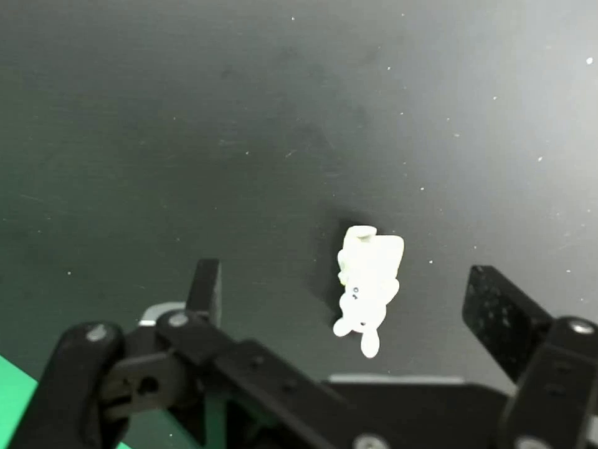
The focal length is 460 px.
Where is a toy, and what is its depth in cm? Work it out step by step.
Location: (370, 280)
Edges: (361, 333), (373, 226)
Size in pixels = √((373 − 361)² + (333 − 226)²) = 108 px
Real size ≈ 8.1 cm
Depth = focal length × real size / size in pixels = 460 × 8.1 / 108 = 34.5 cm
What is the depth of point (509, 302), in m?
0.133
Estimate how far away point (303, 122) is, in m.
0.304
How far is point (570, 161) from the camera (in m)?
0.290
